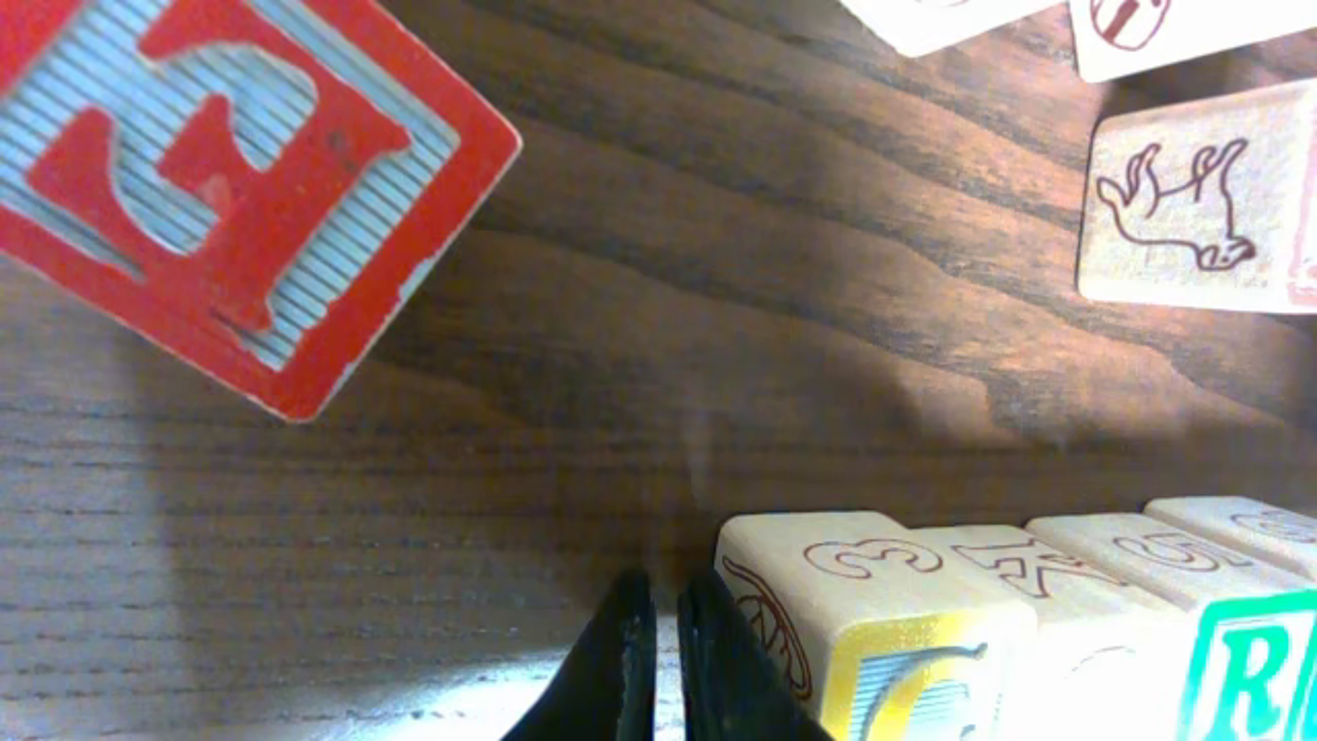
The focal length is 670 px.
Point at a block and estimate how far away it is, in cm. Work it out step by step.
Location: (1200, 229)
Edge pixels: (1197, 101), (1197, 305)
Apparent span = 305 - 101 = 204 px
Physical span ~ 2.9 cm
Depth = focal length * physical span / apparent span = 670 * 2.9 / 204 = 9.5 cm
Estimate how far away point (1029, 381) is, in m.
0.114
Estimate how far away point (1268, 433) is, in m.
0.139
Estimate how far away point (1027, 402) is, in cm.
11.5
